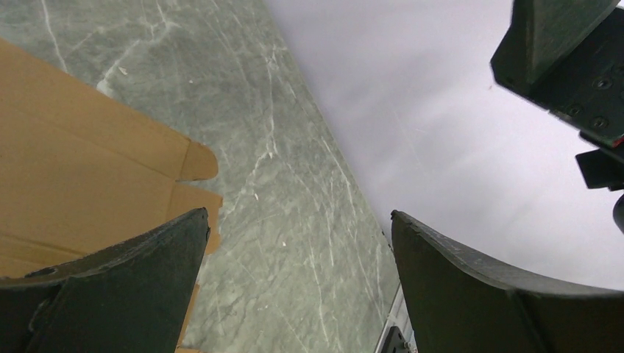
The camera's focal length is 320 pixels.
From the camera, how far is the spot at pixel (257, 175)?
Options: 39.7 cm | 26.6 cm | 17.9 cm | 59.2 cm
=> 39.7 cm
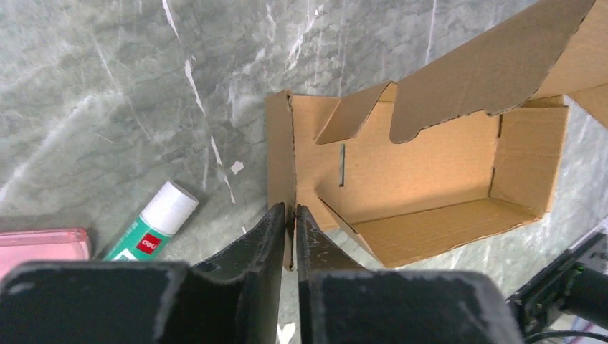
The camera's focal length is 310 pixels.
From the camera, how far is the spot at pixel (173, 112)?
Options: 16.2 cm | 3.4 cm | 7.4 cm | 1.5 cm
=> 16.2 cm
